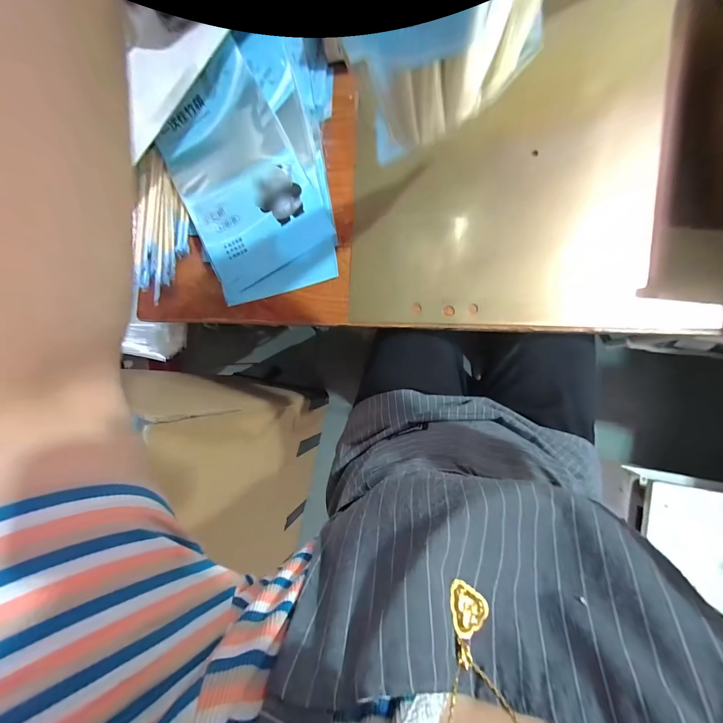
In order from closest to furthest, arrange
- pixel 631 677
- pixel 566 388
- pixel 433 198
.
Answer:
pixel 631 677 → pixel 566 388 → pixel 433 198

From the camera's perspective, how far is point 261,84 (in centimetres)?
48.9

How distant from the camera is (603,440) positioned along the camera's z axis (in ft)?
3.105

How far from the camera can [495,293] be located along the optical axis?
2.041ft

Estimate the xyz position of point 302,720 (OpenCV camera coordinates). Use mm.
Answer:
(-24, 145, 126)

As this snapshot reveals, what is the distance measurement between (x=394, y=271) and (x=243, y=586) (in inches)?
22.71

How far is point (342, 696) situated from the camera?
0.130 metres

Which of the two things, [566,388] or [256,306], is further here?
[256,306]

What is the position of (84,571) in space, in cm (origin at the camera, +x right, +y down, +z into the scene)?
(-11.0, 8.3, 12.5)

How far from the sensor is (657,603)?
0.507ft

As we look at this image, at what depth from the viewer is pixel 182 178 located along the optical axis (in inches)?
20.37

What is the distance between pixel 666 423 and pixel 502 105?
2.767 ft

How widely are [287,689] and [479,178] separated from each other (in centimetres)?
67.3

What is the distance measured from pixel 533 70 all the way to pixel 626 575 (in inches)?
24.38

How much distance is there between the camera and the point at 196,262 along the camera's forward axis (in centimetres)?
53.2

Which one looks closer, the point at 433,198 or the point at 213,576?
the point at 213,576

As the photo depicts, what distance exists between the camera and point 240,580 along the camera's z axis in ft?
0.643

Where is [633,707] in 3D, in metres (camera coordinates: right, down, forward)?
(0.111, 0.142, 0.128)

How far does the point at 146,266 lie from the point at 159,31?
13.30 inches

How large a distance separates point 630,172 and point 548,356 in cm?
27.7

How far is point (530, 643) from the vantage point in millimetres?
157

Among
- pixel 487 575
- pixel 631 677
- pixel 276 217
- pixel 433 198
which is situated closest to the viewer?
pixel 631 677

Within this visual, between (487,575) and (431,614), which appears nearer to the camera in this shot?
(431,614)
